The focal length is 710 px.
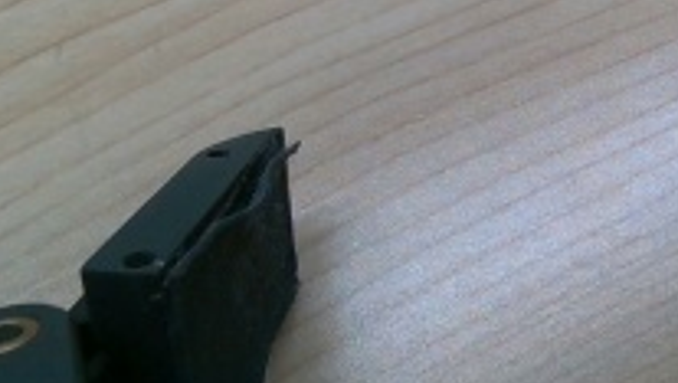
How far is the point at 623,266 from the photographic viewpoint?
0.330ft

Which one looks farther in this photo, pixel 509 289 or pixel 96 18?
pixel 96 18

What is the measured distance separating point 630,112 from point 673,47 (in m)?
0.02

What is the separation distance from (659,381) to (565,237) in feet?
0.08

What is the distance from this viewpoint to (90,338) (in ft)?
0.22

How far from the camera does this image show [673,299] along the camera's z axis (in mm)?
97

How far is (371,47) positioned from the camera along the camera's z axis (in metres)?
0.12

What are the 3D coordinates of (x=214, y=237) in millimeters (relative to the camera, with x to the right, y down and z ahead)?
(-11, 4, 71)

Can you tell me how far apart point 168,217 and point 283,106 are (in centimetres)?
5.3

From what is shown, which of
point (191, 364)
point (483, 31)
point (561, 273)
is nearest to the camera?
point (191, 364)

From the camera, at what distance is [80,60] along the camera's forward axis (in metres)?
0.13

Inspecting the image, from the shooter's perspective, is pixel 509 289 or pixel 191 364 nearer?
pixel 191 364

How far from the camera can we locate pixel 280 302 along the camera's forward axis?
9.4cm

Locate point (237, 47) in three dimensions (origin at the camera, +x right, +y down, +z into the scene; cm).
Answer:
(-1.7, -2.5, 12.8)

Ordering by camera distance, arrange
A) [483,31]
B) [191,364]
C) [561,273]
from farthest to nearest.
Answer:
[483,31] → [561,273] → [191,364]

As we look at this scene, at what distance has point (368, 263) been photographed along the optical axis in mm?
107

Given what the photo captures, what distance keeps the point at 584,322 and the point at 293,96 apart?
6.0 cm

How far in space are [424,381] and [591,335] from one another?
25 mm

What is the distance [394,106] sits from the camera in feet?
0.39

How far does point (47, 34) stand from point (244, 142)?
0.07 meters

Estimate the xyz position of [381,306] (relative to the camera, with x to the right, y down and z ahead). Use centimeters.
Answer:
(0.7, 1.7, 10.4)

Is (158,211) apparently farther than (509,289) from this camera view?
No

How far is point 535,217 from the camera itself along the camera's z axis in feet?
0.35
